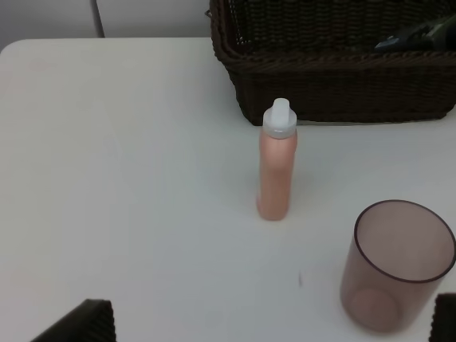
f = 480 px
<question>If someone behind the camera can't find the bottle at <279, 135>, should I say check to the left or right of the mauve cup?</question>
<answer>left</answer>
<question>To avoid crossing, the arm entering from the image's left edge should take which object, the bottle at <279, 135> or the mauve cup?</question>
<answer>the bottle</answer>
